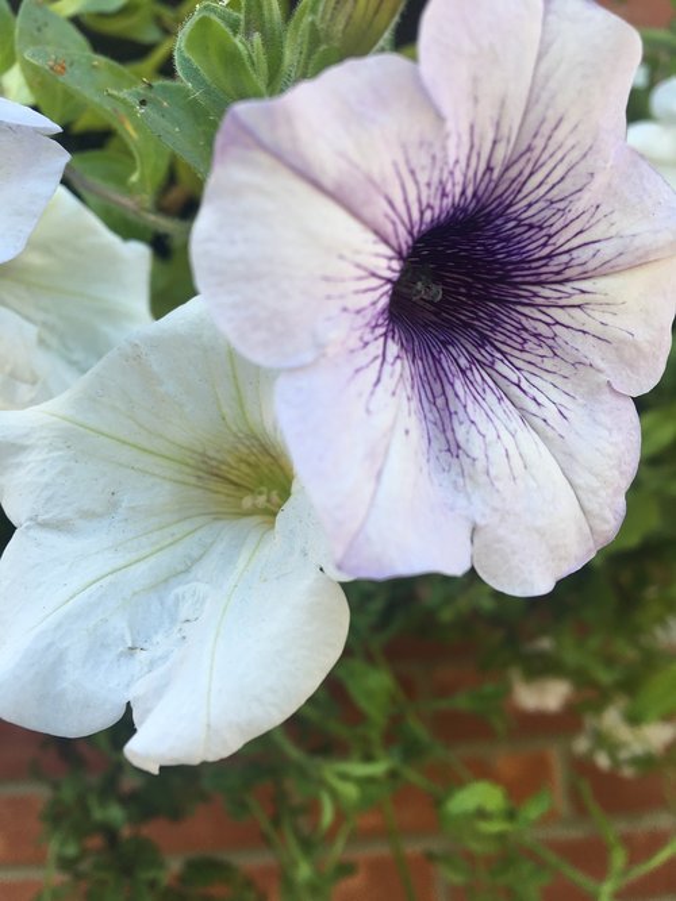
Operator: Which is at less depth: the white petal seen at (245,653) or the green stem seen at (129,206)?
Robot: the white petal
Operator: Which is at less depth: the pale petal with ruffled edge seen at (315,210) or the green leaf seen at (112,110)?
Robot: the pale petal with ruffled edge
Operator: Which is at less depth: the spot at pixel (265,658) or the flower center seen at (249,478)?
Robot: the spot at pixel (265,658)
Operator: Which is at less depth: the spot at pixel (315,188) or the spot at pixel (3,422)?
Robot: the spot at pixel (315,188)
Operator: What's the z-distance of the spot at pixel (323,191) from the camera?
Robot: 17 cm
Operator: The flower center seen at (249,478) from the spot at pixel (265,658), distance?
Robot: 4 cm
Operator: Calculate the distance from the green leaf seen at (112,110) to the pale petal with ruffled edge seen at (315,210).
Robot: 8 cm
